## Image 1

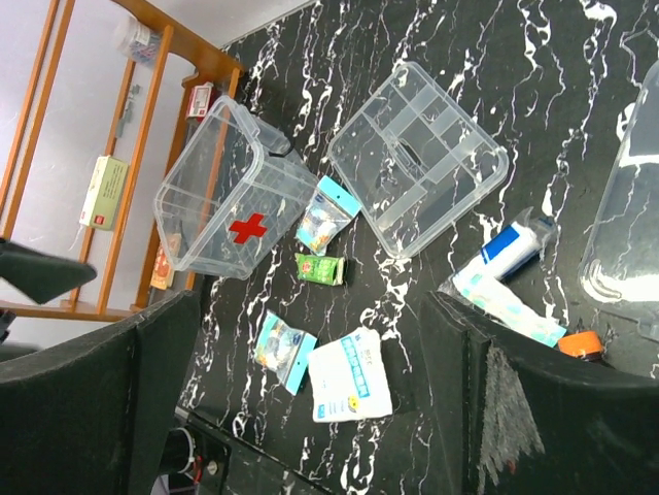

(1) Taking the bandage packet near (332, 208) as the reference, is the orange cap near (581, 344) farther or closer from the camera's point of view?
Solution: closer
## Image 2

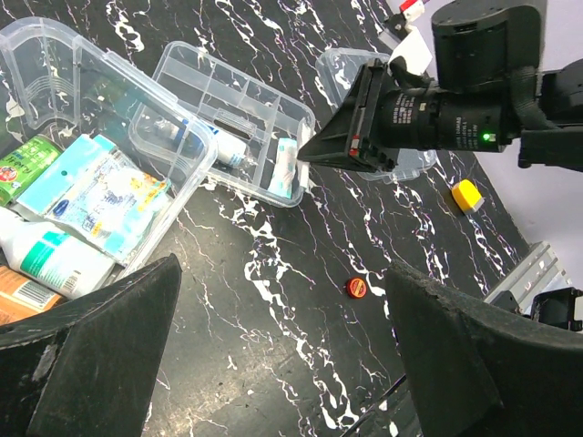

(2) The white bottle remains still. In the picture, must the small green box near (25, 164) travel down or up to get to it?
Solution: down
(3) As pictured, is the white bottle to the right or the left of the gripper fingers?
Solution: left
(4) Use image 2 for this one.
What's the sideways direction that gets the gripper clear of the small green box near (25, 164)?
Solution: right
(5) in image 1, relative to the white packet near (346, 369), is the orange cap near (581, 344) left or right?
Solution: right
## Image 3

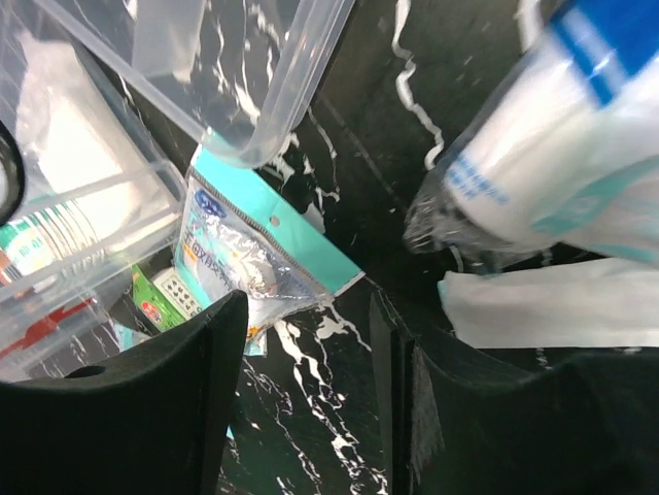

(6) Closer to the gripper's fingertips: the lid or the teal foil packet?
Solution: teal foil packet
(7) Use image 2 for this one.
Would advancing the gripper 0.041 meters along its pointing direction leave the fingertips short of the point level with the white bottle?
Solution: Yep
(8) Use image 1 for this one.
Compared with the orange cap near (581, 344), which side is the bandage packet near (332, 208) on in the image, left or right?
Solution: left
